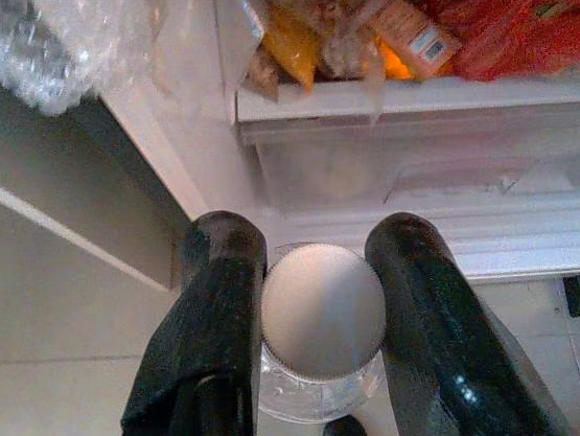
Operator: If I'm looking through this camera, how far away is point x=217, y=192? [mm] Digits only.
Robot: 370
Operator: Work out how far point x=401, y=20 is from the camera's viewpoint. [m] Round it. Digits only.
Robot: 0.36
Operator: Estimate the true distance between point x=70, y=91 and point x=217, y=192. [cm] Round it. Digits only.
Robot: 21
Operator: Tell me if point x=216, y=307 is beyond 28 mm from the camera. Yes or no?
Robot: Yes.
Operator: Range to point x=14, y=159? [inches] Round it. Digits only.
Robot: 13
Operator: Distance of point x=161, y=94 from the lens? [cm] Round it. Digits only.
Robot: 22
